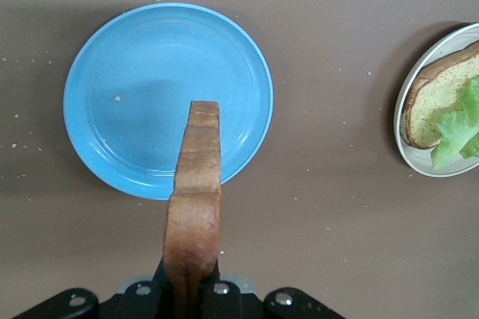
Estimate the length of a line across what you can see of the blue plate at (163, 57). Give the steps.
Physical size ≈ 19.5 cm
Opposite edges: (67, 128), (268, 68)
Size in pixels = √((268 − 67)² + (128 − 68)²) = 210 px
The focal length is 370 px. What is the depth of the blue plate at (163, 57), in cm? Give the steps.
Distance from the camera = focal length × physical size / size in pixels = 370 × 19.5 / 210 = 34.4 cm
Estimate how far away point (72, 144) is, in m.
0.339
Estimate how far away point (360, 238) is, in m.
0.519
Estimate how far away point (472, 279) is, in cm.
62.2
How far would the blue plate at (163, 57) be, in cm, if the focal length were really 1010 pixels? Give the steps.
Distance from the camera = focal length × physical size / size in pixels = 1010 × 19.5 / 210 = 93.8 cm
